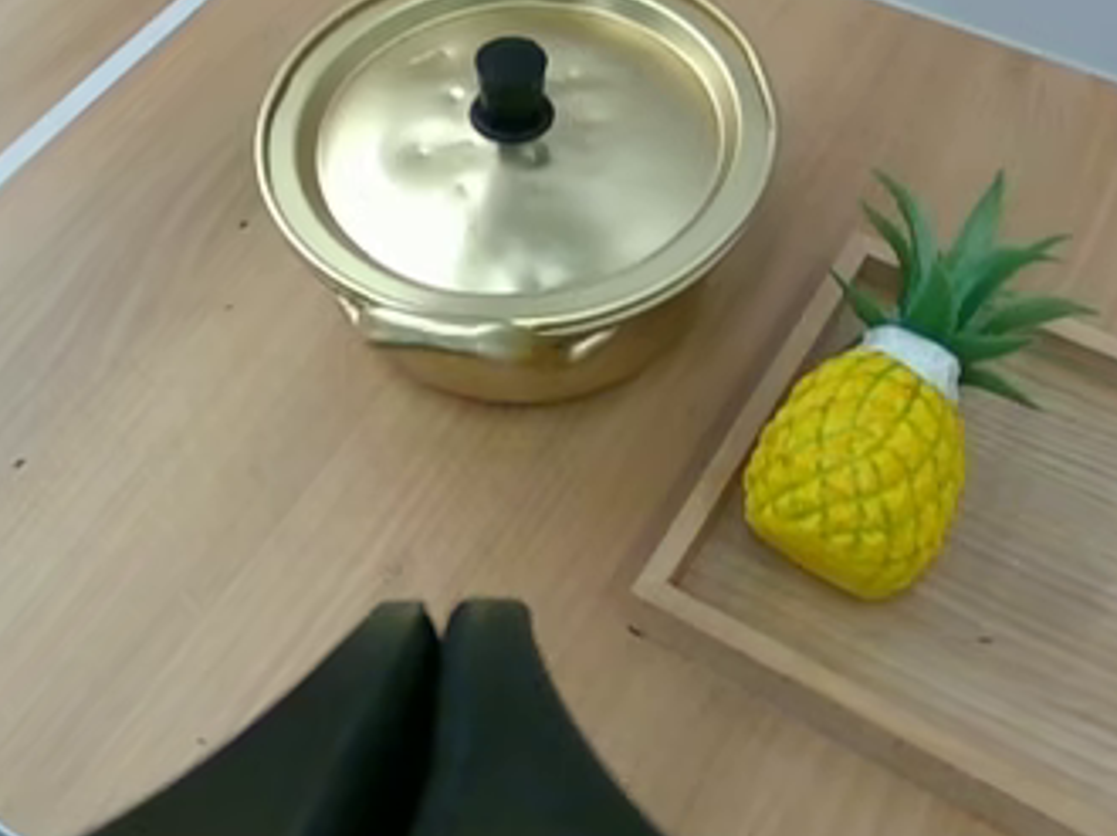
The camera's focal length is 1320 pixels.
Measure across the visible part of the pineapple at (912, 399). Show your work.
Physical size ≈ 12.5 cm
Opposite edges: (830, 579), (1001, 207)
Size in the image = √((1001 − 830)² + (579 − 207)²) = 409 px
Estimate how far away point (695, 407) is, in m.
0.451
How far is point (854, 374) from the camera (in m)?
0.380
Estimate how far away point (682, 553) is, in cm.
39.1
